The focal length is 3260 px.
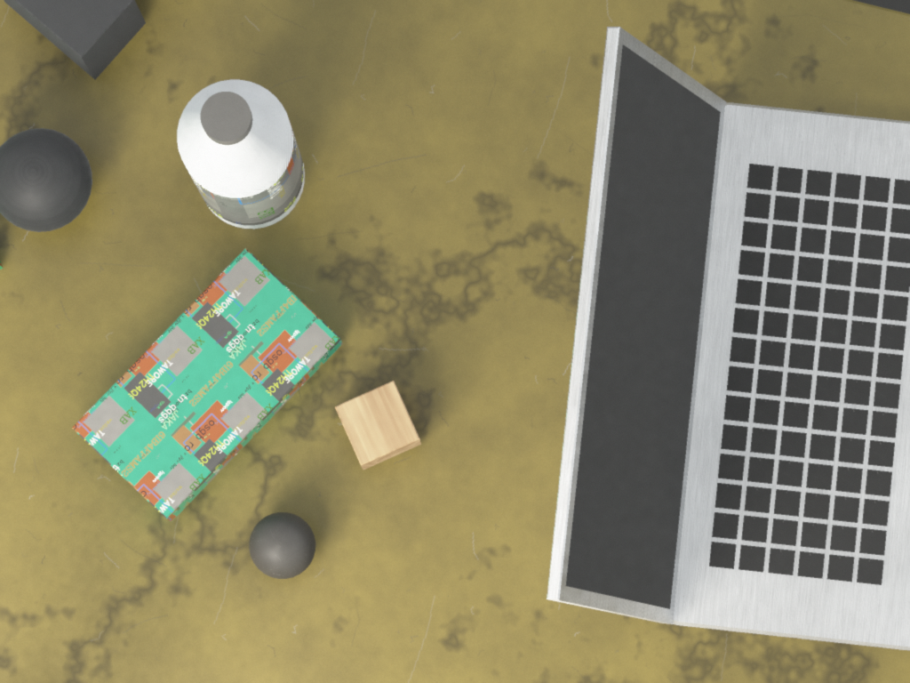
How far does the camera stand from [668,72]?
2.018 m

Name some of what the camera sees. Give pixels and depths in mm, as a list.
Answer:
- ball (282,545): 2062 mm
- box (208,385): 2081 mm

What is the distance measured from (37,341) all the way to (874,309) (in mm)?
543

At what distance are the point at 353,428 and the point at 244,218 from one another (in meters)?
0.151

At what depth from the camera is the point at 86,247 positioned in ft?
6.982

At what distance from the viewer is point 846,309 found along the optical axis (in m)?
2.106

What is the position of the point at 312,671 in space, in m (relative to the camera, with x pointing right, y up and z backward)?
(-0.092, -0.212, -2.095)

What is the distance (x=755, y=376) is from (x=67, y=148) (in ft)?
1.529

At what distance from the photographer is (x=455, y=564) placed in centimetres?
210.2

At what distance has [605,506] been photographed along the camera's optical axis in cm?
195.6

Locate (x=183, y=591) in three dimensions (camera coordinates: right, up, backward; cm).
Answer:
(-17.5, -16.2, -210.2)

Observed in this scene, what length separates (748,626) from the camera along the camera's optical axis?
6.838ft

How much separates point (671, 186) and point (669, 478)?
186 millimetres

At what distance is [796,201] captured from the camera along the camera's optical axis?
2.114 metres

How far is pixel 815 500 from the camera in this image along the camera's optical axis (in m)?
2.092
